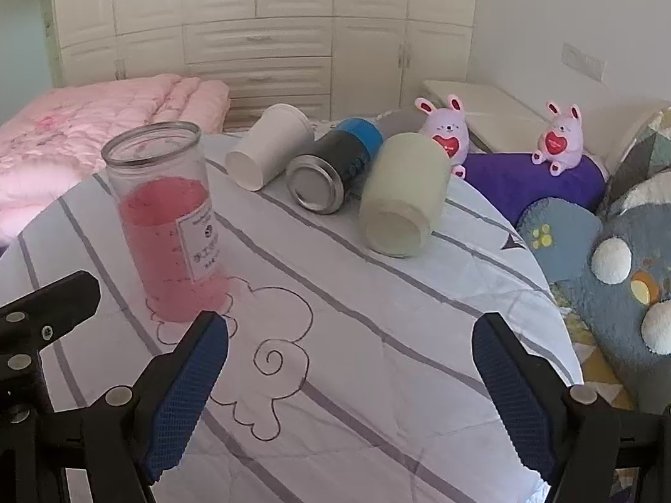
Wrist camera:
(1) In standard image coordinates, where y grows downward, which of the white paper cup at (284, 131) or the grey plush toy has the smaller y value?
A) the grey plush toy
B) the white paper cup
Solution: B) the white paper cup
(2) Trimming the picture from its left side, which would disappear sooner: the white paper cup or the grey plush toy?
A) the white paper cup
B) the grey plush toy
Solution: A) the white paper cup
(3) If the camera pans left, does the grey plush toy leave the frame later or earlier than whatever is at the centre right now?
A) later
B) earlier
Solution: B) earlier
(4) Pulling a blind down over this picture from the top, which disappears first: the white paper cup or the grey plush toy?
A) the grey plush toy
B) the white paper cup
Solution: B) the white paper cup
(5) If the pale green tumbler drifted to the left in the image, would it gain clearance from the white paper cup?
A) no
B) yes
Solution: A) no
(6) If a lamp at the camera lit two equally pale objects, which would get less light, the pale green tumbler or the grey plush toy?
A) the pale green tumbler
B) the grey plush toy
Solution: B) the grey plush toy
